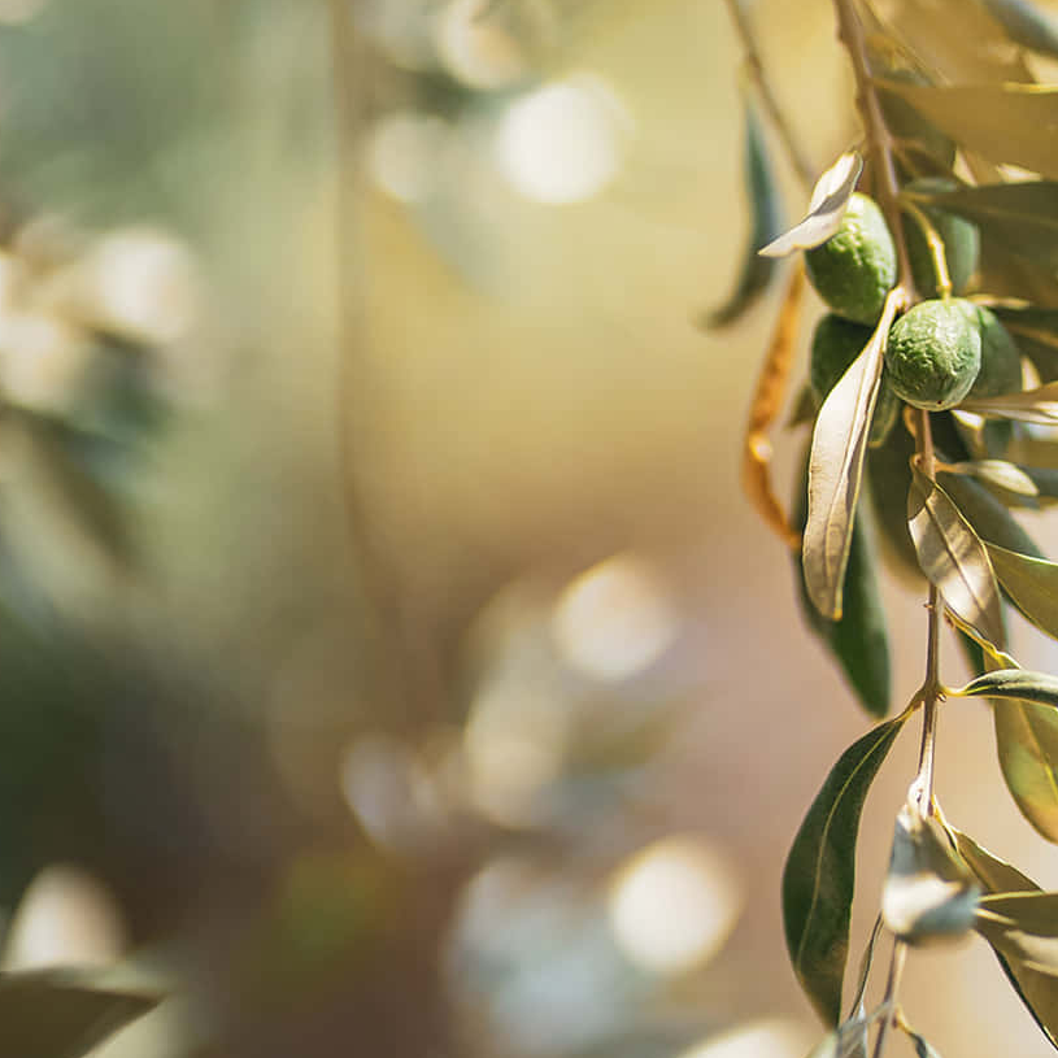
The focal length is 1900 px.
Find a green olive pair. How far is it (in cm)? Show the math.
Pixel: (919, 330)
Opposite edges: (810, 249), (1002, 390)
Apparent size = sqrt((1002 - 810)**2 + (390 - 249)**2) = 238 px
True size ~ 3.3 cm
Distance from the camera = focal length * true size / apparent size = 1900 * 3.3 / 238 = 26.3 cm
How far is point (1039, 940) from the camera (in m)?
0.23
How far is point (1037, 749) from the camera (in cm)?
26.8
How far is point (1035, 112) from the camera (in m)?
0.29
